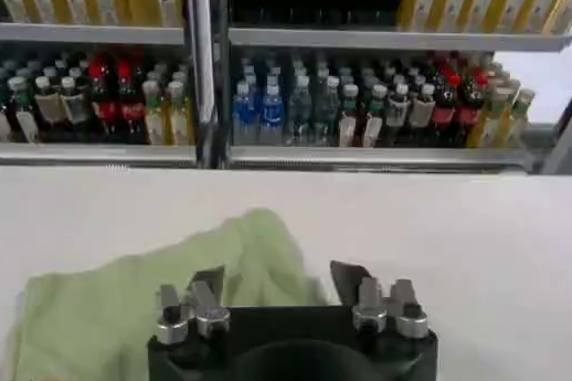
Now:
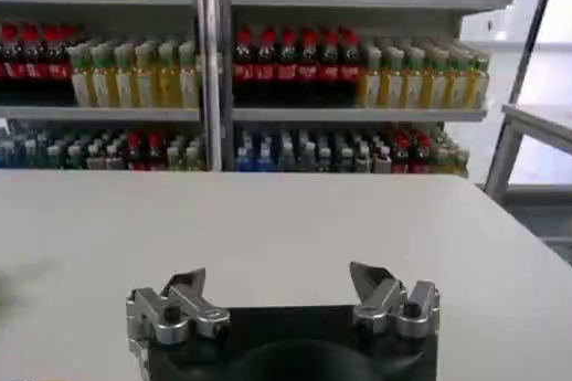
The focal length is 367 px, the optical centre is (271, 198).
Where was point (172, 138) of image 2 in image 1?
[150, 68]
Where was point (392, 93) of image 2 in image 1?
[450, 9]
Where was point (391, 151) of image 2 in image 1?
[435, 91]
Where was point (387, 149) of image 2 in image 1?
[430, 88]
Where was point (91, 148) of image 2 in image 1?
[40, 81]
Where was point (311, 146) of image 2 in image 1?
[334, 82]
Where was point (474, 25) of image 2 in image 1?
out of view
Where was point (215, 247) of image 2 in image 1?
out of view
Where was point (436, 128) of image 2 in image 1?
[487, 57]
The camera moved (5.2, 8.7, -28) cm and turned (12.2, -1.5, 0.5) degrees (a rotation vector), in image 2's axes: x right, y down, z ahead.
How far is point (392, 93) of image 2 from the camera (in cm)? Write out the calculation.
In image 1: (450, 9)
Lens distortion: small
With the camera's turn undone = (450, 9) rotated by (-12.2, 1.5, -0.5) degrees = (446, 96)
Disparity in x = 446 − 392 = 54 px
Pixels from centre = 446 − 271 = 175 px
Depth = (focal length × move right − pixels from centre × move ahead) / disparity = (367 × 5.2 − 175 × (-28)) / 54 = (1908.4 − (-4900)) / 54 = 6808.4 / 54 = 126.1 cm
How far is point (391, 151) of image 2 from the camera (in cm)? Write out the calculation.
In image 1: (435, 91)
Lens distortion: small
With the camera's turn undone = (435, 91) rotated by (-12.2, 1.5, -0.5) degrees = (440, 170)
Disparity in x = 440 − 391 = 49 px
Pixels from centre = 440 − 271 = 169 px
Depth = (focal length × move right − pixels from centre × move ahead) / disparity = (367 × 5.2 − 169 × (-28)) / 49 = (1908.4 − (-4732)) / 49 = 6640.4 / 49 = 135.5 cm
